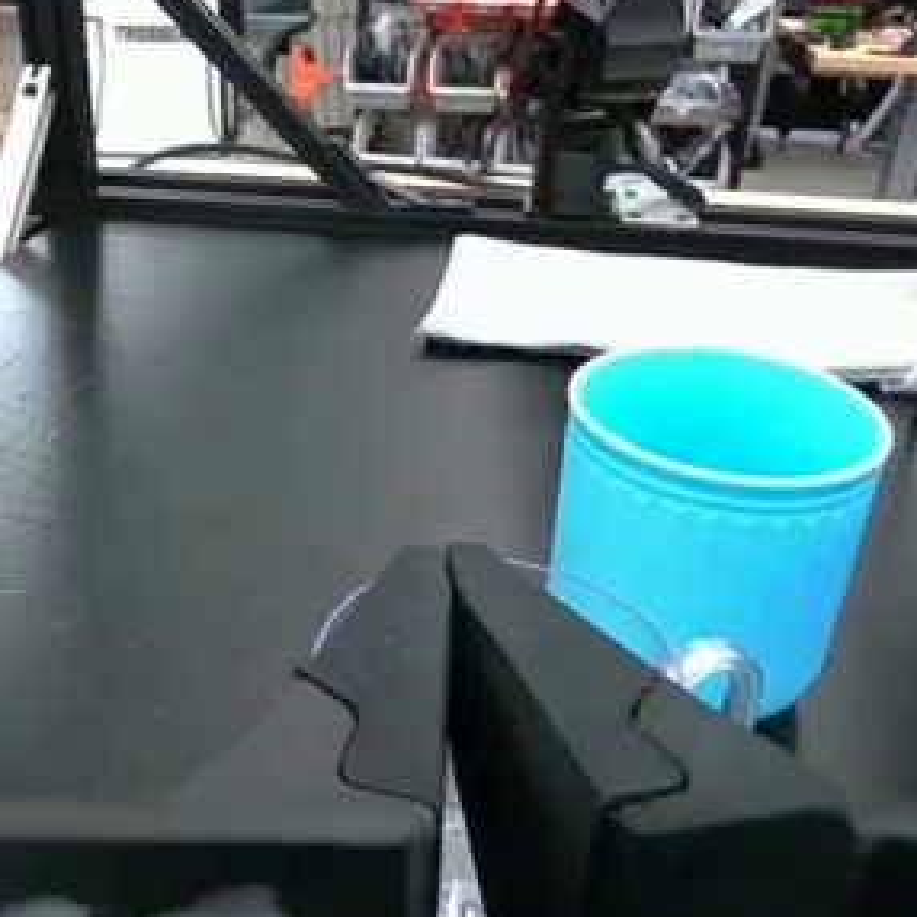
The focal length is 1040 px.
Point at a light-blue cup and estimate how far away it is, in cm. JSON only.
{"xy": [758, 553], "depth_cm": 26.4}
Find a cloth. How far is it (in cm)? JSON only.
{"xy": [530, 296], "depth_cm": 60.5}
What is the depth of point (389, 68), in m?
2.347
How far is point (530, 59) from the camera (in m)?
0.689
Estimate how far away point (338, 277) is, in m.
0.653
